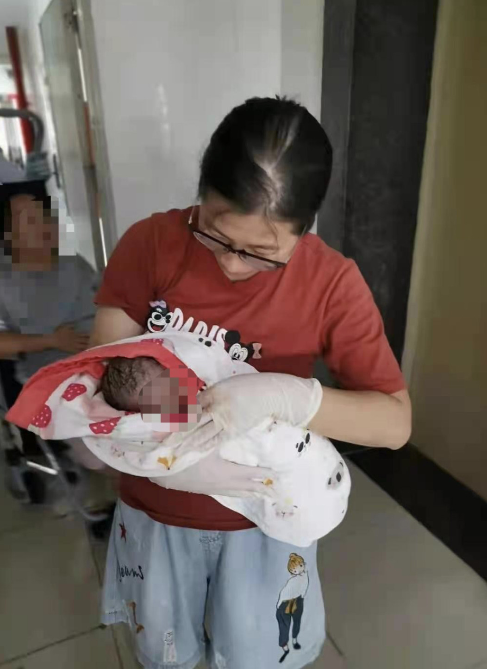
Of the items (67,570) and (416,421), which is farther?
(416,421)

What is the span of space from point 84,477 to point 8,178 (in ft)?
3.01

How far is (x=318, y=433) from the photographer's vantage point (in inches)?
29.8

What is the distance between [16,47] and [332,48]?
10.9ft

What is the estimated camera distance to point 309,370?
2.66 feet

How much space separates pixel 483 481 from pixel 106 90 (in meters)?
1.57

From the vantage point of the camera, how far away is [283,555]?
0.82m

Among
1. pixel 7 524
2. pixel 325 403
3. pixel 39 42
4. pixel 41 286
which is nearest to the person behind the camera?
pixel 325 403

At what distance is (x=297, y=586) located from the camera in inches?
33.3

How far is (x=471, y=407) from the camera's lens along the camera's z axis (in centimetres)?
162

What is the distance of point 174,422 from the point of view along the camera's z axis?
706 mm

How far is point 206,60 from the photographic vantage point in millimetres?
1415

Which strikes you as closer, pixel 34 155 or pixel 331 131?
pixel 331 131

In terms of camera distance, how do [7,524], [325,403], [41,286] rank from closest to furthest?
[325,403], [41,286], [7,524]

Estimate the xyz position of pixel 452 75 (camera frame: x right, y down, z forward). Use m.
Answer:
(0.59, -0.73, 1.47)

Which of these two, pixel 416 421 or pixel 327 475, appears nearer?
pixel 327 475

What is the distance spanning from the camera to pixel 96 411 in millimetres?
745

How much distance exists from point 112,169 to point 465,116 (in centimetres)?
100

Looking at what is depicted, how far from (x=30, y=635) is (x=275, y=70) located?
1.68 metres

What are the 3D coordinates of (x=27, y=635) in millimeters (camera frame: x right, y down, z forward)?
(-568, 789, 1375)

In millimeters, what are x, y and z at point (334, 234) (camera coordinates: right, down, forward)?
(289, -315, 1654)

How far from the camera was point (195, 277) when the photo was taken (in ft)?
2.54

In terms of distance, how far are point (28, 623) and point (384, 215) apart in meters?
1.54
